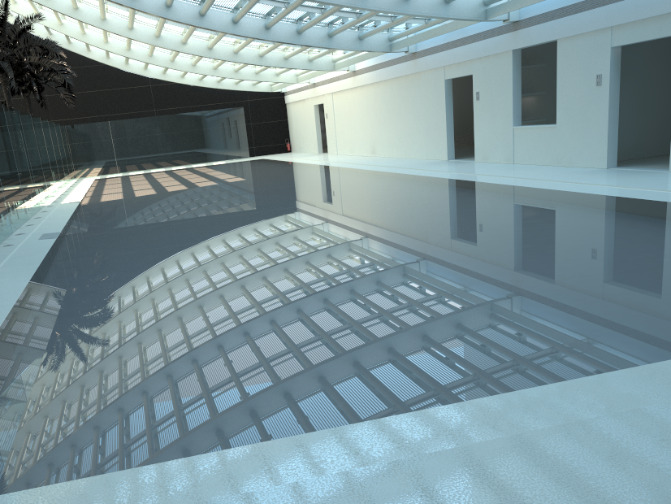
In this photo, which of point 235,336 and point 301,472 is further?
point 235,336

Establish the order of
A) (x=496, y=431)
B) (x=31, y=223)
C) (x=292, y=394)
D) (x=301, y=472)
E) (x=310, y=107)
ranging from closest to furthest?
(x=301, y=472) → (x=496, y=431) → (x=292, y=394) → (x=31, y=223) → (x=310, y=107)

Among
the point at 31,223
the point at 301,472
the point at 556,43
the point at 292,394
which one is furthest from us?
the point at 556,43

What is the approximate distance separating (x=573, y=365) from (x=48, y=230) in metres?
12.9

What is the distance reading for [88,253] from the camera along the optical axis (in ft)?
36.3

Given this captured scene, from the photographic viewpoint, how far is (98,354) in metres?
5.54

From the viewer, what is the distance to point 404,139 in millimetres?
25225

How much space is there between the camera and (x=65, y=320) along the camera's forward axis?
22.2 ft

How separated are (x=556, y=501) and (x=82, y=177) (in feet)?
124

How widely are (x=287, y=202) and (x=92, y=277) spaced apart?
22.7ft

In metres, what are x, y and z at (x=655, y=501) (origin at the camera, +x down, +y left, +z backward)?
(0.96, -1.24, -2.69)

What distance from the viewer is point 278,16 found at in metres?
20.2

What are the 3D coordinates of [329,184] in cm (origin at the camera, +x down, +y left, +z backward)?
(-167, 17, -1864)

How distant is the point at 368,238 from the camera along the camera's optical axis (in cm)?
978

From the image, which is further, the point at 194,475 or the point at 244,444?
the point at 244,444

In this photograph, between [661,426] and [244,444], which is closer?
[661,426]

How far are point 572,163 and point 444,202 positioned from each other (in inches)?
186

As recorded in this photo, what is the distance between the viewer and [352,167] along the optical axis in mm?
23985

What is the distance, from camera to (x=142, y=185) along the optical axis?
26641mm

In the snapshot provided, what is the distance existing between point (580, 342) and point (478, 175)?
12.3 metres

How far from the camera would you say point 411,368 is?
4549mm

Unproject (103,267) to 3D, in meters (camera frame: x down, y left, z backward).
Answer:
(0.21, 3.16, -9.59)

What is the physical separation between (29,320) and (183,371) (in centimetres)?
281
